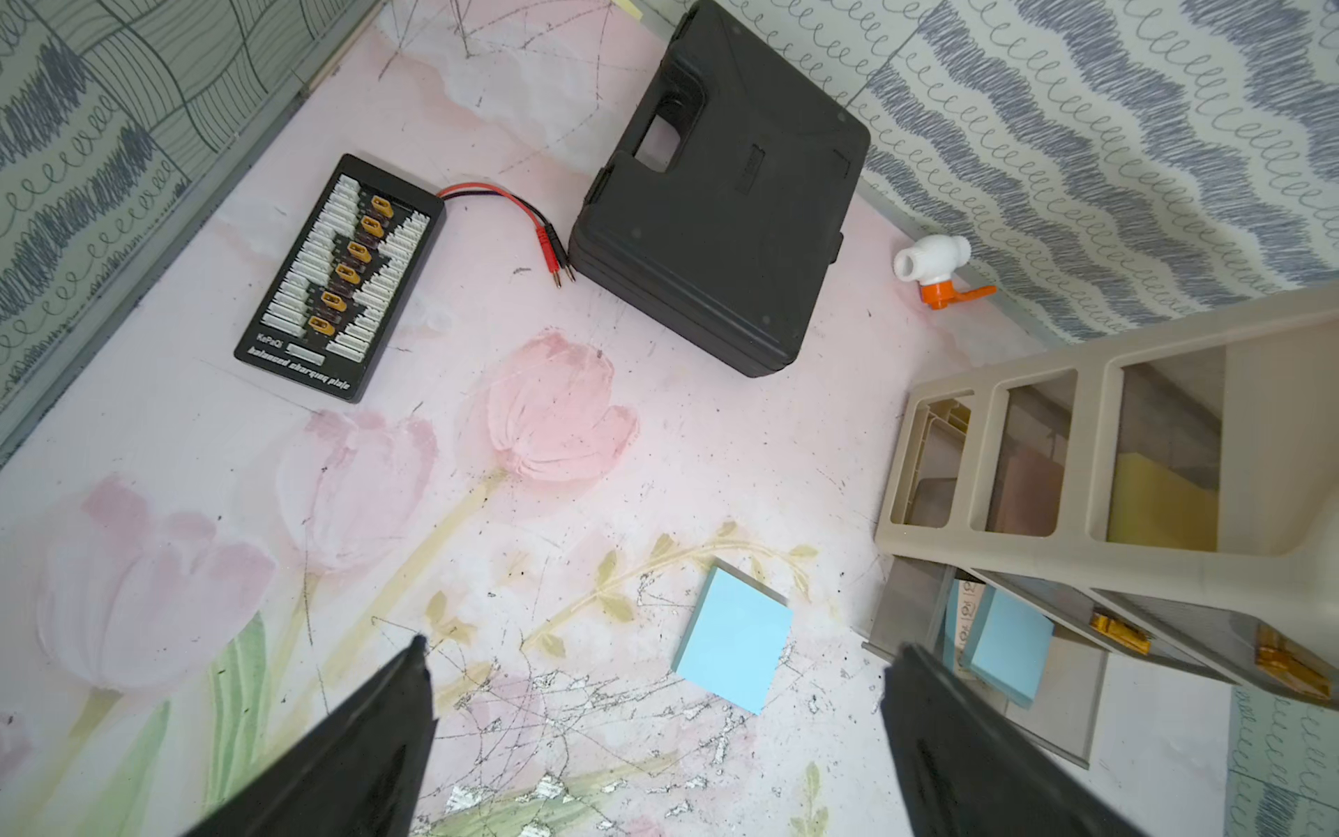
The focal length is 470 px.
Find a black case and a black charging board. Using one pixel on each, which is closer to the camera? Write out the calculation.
Black case: pixel (708, 239), depth ~ 33.8 cm
Black charging board: pixel (318, 333), depth ~ 29.6 cm
Depths: 29.6 < 33.8
Closer: black charging board
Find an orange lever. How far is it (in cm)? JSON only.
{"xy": [941, 294], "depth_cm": 47.4}
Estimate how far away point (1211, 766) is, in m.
0.534
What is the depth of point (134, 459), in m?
0.267
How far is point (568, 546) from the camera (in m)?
0.338
